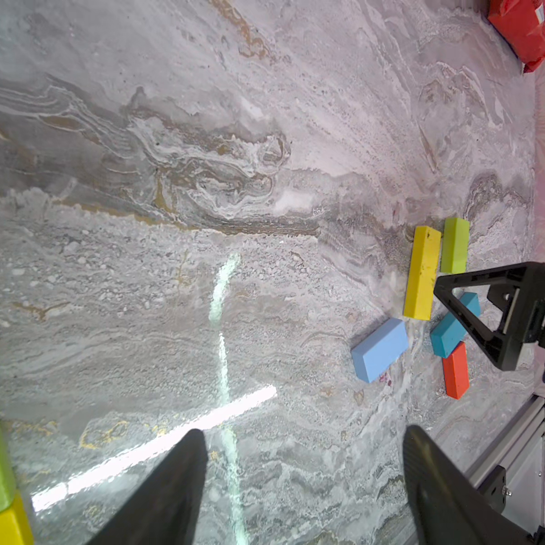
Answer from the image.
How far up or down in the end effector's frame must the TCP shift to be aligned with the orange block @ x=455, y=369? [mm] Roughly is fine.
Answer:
177 mm down
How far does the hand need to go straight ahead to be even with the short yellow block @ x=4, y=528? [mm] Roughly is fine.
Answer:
7 mm
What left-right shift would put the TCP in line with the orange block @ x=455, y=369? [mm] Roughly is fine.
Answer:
179 mm right
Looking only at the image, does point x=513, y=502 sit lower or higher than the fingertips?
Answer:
lower
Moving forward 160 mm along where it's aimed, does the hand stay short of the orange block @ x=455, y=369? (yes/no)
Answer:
yes
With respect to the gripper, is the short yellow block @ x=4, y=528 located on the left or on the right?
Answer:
left
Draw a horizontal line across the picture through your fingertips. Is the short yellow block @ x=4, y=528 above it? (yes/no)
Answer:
no
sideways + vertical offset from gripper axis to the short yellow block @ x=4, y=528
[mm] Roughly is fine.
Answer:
129 mm left, 64 mm down
